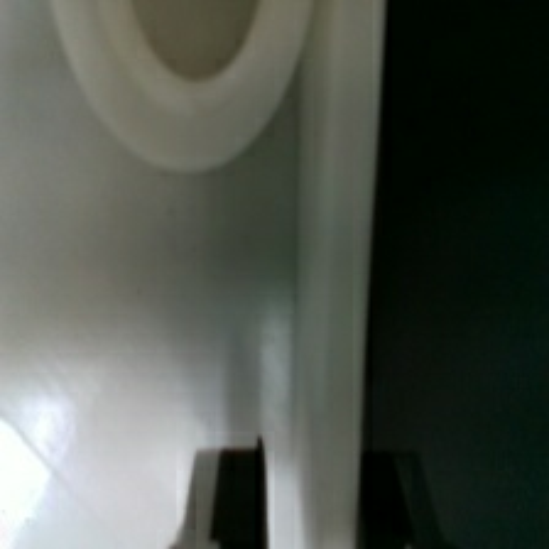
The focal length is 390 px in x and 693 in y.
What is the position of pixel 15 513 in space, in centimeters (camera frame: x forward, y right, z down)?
(11.4, -7.7, 4.0)

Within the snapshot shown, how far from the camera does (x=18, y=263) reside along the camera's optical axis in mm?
101

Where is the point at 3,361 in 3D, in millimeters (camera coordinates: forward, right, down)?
(105, -75, 14)

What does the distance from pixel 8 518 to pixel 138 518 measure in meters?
0.037

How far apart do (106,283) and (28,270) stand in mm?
19

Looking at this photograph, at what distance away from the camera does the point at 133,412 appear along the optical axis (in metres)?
0.112

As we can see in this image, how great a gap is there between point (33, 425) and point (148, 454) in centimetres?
3.2

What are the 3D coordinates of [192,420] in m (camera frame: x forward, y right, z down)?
(0.114, -0.025, 0.025)

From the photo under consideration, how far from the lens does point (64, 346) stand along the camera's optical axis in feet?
0.350

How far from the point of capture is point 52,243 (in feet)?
0.333

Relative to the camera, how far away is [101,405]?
0.111 m

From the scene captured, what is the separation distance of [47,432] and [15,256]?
30 millimetres

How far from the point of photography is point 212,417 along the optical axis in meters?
0.115

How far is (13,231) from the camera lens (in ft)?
0.326

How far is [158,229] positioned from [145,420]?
0.032 m

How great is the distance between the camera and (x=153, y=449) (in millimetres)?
115

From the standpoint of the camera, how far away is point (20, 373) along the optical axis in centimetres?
10.6
